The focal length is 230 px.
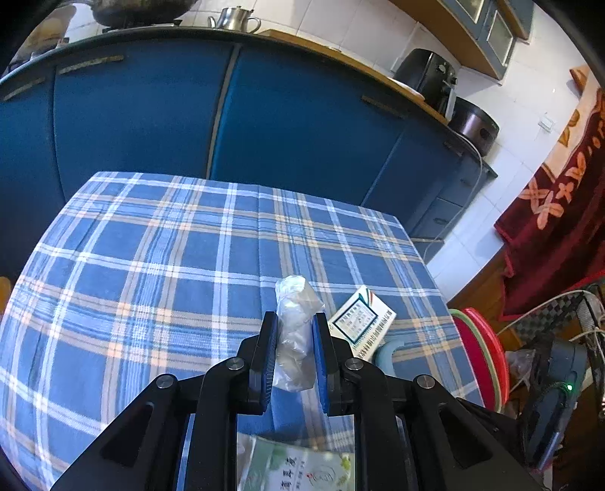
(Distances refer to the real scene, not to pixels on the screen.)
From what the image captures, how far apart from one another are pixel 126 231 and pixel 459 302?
1337mm

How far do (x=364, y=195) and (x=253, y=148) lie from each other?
38.1 centimetres

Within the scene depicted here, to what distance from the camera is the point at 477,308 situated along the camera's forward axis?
2.904 ft

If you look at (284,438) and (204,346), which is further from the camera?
(204,346)

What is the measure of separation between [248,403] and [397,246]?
346 mm

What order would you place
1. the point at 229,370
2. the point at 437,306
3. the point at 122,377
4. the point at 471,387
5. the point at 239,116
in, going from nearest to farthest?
the point at 229,370, the point at 122,377, the point at 471,387, the point at 437,306, the point at 239,116

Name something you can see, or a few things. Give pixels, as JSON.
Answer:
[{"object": "crumpled clear plastic wrapper", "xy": [294, 332]}]

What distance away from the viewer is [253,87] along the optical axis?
35.2 centimetres

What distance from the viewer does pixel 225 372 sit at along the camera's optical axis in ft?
0.234

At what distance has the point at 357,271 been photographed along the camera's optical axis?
0.280m

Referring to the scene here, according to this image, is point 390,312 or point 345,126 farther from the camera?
point 345,126

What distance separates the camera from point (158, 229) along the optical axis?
22.3cm

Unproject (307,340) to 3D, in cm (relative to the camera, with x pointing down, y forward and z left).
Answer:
(4.5, 12.2, -0.6)

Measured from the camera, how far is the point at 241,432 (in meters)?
0.126

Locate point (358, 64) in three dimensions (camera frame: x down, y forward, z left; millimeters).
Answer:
(-404, 348, -126)

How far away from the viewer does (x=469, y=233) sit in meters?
1.014

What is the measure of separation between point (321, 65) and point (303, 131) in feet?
0.520

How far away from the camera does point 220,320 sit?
182mm
